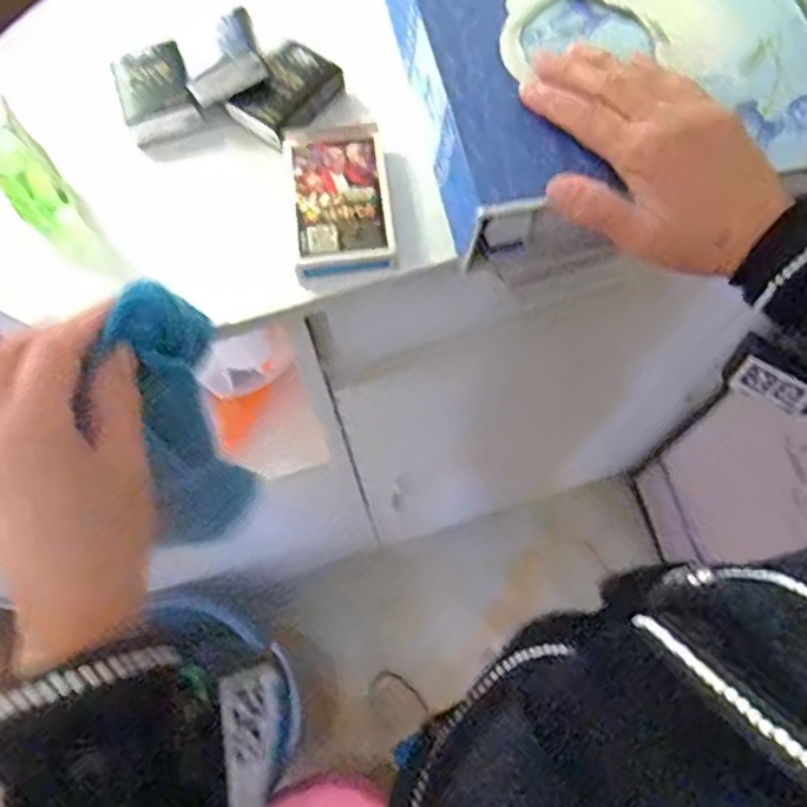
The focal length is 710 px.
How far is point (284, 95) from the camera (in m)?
0.447
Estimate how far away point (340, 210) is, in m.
0.416
